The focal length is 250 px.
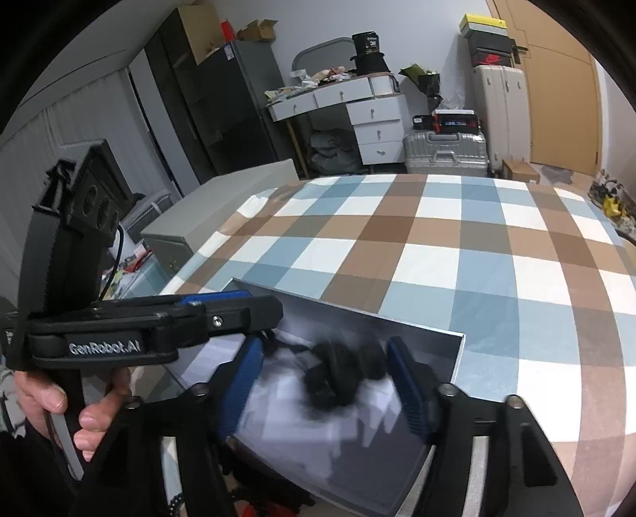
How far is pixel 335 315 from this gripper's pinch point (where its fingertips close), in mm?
27

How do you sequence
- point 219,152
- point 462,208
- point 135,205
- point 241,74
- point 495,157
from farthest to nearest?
point 219,152 → point 135,205 → point 241,74 → point 495,157 → point 462,208

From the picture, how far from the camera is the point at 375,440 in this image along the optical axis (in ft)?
0.428

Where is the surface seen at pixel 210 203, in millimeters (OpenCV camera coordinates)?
(-263, -167, 503)

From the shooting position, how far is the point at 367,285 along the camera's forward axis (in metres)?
0.241

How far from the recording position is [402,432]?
0.129m

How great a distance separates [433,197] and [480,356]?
0.268m

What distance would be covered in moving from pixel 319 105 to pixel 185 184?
7.031 ft

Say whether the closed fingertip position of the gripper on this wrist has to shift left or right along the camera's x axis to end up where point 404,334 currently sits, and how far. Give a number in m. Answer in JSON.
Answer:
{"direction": "right", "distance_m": 0.043}

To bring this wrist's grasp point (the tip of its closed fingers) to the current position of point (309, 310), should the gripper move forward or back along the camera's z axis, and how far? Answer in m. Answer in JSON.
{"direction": "forward", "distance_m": 0.036}

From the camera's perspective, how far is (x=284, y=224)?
0.400 metres

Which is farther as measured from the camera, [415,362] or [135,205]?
[135,205]

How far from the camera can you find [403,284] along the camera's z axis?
22.8 centimetres

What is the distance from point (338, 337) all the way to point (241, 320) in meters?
0.075

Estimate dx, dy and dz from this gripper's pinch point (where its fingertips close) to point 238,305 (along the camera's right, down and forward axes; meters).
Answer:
(-0.045, -0.022, -0.012)

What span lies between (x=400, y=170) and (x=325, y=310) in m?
1.643

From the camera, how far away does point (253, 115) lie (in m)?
1.574

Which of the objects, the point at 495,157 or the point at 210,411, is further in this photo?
the point at 495,157

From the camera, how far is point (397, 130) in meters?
1.315

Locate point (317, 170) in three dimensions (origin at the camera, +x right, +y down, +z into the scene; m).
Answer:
(-0.067, -0.857, 1.857)

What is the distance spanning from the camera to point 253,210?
0.488 meters

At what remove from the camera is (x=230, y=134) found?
180.6 cm

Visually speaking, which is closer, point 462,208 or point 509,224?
point 509,224

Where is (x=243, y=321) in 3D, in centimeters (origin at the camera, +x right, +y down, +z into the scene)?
(-4.1, 2.2, 11.7)

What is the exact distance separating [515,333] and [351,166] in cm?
179.5

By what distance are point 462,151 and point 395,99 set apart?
21.49 inches

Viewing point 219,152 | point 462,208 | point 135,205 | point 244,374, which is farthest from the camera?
point 219,152
